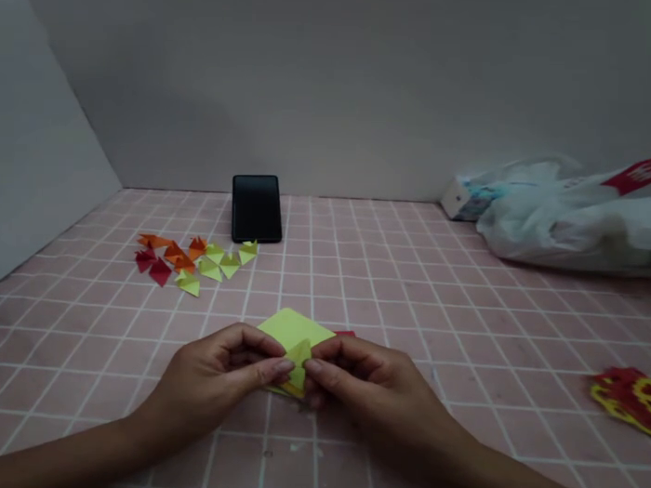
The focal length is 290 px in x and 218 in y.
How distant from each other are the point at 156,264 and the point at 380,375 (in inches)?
12.76

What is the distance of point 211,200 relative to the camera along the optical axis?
53.6 cm

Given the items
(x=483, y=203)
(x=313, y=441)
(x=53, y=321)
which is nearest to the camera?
(x=313, y=441)

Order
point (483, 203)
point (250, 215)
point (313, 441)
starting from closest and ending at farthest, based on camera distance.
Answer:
point (313, 441), point (250, 215), point (483, 203)

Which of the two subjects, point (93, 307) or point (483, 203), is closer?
point (93, 307)

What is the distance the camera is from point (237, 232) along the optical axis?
0.43m

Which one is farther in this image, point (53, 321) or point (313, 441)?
point (53, 321)

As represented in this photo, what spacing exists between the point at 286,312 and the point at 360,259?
168mm

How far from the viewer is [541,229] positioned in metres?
0.46

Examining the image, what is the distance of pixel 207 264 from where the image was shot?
0.38 m

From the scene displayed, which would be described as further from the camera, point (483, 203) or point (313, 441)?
point (483, 203)

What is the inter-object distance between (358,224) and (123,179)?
0.45 m

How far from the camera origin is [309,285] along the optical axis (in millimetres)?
374

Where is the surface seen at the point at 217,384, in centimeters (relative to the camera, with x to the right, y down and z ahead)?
(-7.0, 12.3, 16.8)

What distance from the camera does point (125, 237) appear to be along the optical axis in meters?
0.40

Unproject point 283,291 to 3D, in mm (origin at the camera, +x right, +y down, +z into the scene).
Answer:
(-53, 79, 358)

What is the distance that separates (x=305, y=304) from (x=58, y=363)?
26.9cm

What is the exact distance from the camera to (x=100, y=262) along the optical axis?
0.34m

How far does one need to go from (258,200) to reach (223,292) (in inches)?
8.54

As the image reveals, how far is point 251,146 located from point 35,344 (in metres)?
0.54

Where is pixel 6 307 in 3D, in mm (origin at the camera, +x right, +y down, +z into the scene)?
(-363, 92, 256)

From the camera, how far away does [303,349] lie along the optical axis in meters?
0.21

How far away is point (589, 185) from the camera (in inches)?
19.67
